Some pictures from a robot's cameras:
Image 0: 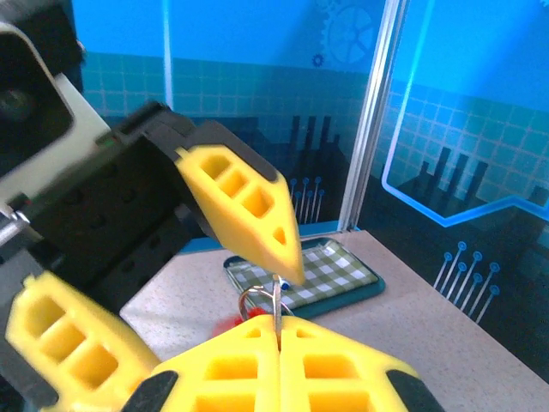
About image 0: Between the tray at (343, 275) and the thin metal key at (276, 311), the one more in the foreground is the thin metal key.
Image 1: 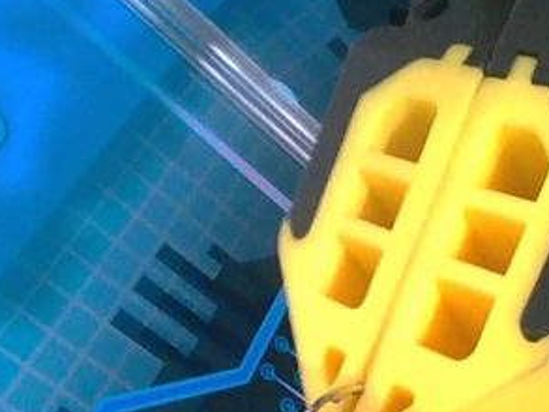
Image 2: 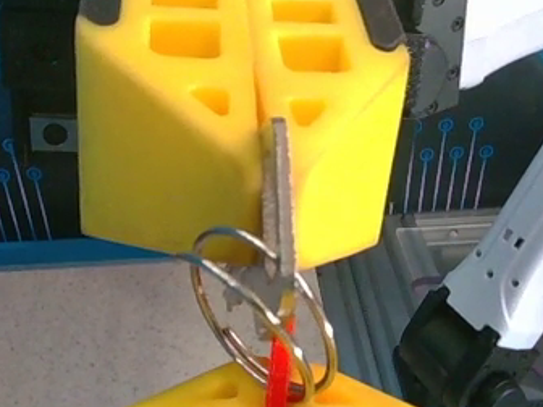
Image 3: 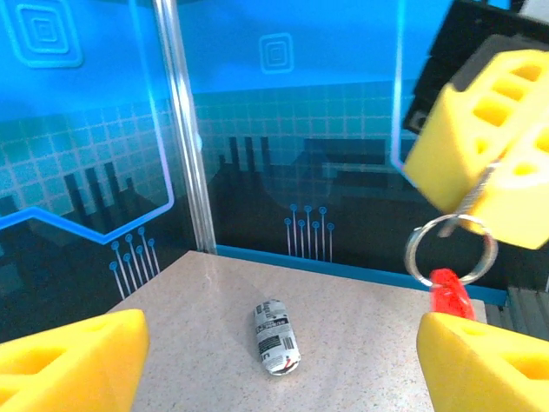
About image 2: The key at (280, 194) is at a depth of 2.8 inches.
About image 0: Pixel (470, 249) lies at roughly 26.1 inches from the camera.
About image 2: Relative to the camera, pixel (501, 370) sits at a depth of 17.4 inches.
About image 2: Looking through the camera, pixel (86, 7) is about 3.5 inches away.
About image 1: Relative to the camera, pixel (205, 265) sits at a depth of 30.7 inches.
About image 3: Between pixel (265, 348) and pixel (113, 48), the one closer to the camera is pixel (265, 348).
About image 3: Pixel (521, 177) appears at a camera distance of 3.4 inches.
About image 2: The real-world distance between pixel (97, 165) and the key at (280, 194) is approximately 1.3 inches.
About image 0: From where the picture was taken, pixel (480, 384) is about 21.0 inches away.
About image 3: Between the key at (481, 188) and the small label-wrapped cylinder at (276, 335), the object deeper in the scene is the small label-wrapped cylinder.
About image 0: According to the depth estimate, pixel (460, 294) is 27.2 inches from the camera.
